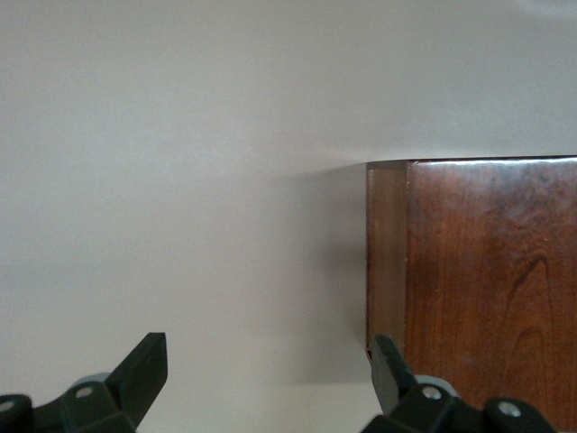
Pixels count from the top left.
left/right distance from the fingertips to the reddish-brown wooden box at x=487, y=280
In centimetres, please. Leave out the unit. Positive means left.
-23.9

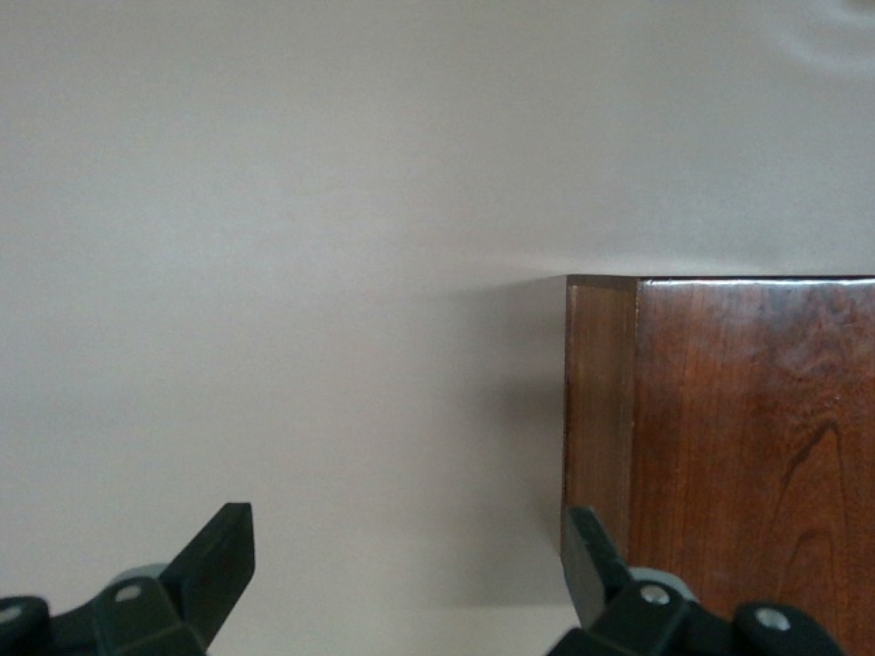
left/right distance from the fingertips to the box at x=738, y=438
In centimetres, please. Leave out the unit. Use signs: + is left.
-24.4

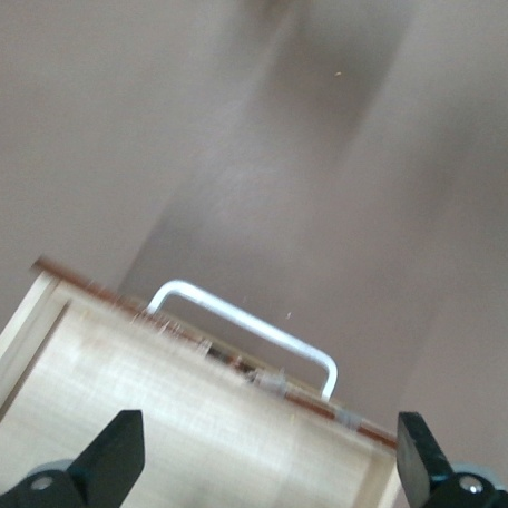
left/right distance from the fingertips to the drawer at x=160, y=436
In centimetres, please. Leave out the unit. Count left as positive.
10.4

